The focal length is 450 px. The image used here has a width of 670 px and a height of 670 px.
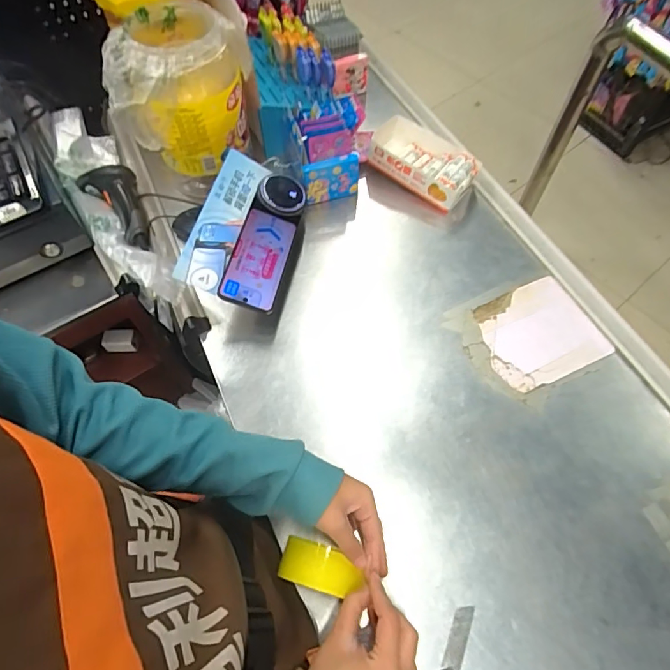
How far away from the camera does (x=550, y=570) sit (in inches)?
18.94

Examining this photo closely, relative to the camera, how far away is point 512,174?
2.015 meters

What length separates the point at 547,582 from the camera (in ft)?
1.562

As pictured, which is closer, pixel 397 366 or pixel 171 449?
pixel 171 449

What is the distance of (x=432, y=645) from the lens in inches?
17.63

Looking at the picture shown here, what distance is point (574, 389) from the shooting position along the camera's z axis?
0.580 m

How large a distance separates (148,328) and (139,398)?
1.223ft

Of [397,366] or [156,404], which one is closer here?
[156,404]

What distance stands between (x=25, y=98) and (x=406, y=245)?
0.806 metres

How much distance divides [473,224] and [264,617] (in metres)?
0.602

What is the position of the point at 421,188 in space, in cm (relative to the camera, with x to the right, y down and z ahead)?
(13.8, -23.3, 71.9)

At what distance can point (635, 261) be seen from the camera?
166.5cm

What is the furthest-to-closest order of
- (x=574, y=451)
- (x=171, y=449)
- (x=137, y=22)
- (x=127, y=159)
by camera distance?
(x=127, y=159), (x=137, y=22), (x=574, y=451), (x=171, y=449)

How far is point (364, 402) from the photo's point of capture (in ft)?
1.882

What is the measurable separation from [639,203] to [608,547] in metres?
1.755

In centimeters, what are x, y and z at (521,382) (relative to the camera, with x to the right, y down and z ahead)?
(24.1, 6.1, 58.4)

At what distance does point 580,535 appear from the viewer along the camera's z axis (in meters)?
0.494

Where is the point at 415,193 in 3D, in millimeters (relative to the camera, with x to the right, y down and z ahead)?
(130, -229, 734)

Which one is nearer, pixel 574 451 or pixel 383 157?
pixel 574 451

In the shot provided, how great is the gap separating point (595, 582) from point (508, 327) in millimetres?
311

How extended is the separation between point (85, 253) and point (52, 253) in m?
0.046

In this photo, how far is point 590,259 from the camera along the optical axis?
1658mm

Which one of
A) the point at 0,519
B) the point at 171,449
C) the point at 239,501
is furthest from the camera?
the point at 239,501
